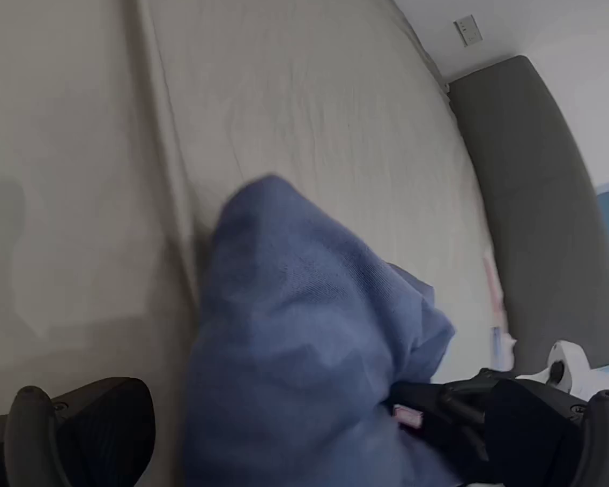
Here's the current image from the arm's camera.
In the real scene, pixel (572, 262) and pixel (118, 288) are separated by 1288 millimetres, point to point.
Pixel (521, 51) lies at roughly 1126 millimetres from the camera.
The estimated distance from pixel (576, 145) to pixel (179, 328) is 1496 millimetres.
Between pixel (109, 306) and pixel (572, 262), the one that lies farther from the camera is pixel (572, 262).
